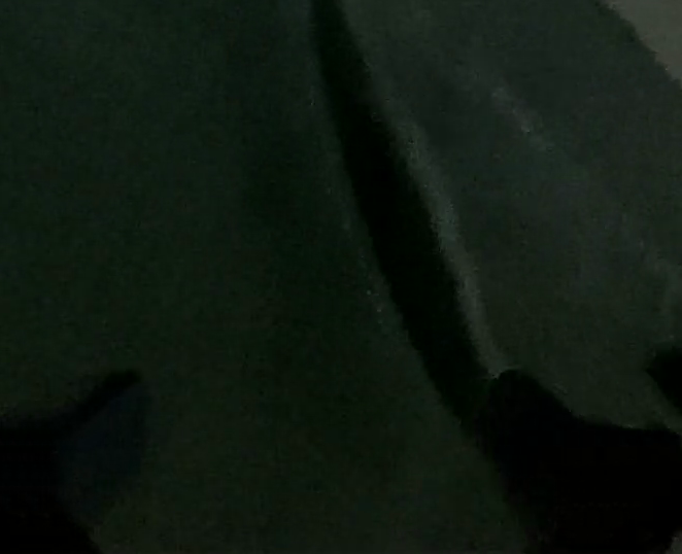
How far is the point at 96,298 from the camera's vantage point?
208mm

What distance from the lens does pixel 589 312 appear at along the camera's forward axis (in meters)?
0.310

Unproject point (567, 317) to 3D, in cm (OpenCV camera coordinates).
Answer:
(9.1, 1.7, 30.2)

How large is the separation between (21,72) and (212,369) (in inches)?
4.14

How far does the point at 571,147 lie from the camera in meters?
0.334

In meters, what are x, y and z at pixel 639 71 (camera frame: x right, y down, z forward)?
(0.162, -0.108, 0.386)

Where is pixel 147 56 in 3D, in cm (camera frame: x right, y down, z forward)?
(-6.2, -7.0, 23.5)

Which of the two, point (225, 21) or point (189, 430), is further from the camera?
point (225, 21)

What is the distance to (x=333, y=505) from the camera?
22.8cm

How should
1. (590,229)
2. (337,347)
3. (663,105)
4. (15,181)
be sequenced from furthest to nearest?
1. (663,105)
2. (590,229)
3. (337,347)
4. (15,181)

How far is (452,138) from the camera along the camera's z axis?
0.295 meters

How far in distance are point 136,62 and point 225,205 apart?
0.178ft

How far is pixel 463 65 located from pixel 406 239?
0.294 feet

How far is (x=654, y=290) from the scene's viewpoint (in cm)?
34.0

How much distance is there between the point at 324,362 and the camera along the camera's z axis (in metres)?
0.240

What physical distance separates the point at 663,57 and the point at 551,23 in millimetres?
92

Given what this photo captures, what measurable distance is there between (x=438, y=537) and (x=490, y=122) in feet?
0.543

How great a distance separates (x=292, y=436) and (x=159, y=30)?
0.448ft

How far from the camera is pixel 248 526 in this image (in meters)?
0.213

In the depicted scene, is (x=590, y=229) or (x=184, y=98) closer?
(x=184, y=98)

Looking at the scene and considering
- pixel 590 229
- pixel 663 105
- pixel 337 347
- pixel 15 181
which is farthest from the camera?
pixel 663 105

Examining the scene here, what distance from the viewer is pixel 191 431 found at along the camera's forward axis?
213 mm

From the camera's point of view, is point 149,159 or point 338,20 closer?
point 149,159
